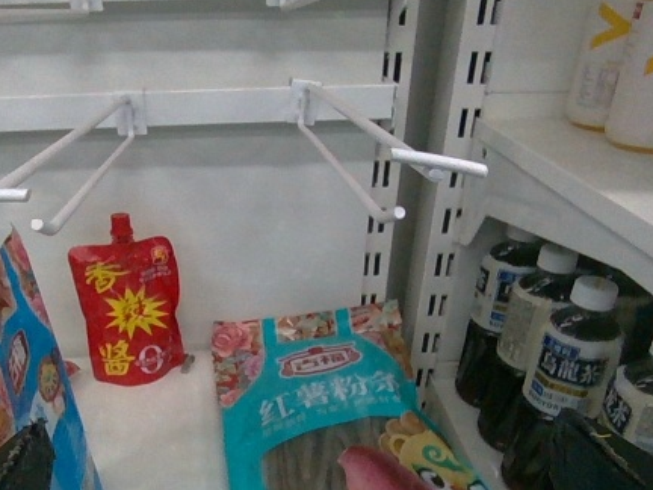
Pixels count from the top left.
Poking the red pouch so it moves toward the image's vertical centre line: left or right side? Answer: left
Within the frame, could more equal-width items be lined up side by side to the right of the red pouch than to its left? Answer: yes
